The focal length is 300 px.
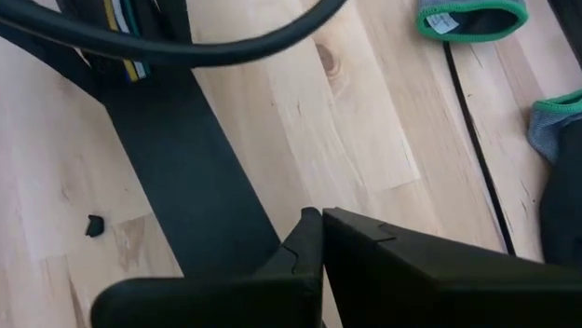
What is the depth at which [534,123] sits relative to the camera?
23.3 cm

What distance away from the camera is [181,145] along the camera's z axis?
0.16 m

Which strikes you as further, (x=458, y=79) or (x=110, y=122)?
(x=458, y=79)

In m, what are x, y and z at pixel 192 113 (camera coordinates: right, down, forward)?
(-0.052, -0.027, 0.161)

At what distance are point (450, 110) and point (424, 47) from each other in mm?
57

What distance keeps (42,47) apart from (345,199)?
0.19 meters

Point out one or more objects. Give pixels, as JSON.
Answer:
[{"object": "black hose", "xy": [161, 43]}]

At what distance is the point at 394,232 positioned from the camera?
0.07m

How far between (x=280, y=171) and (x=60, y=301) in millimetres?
157

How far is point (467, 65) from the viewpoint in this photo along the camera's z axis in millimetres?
247

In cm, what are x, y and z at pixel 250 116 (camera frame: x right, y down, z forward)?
(-3.0, -3.4, 21.9)

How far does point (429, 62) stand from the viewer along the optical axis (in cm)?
24.4

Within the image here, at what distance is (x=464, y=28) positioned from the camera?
0.759ft

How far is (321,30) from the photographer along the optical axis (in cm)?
24.0

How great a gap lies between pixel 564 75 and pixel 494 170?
0.374ft

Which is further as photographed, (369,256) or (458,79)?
(458,79)

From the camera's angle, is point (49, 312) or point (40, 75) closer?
point (49, 312)

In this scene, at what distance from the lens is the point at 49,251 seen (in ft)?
0.62
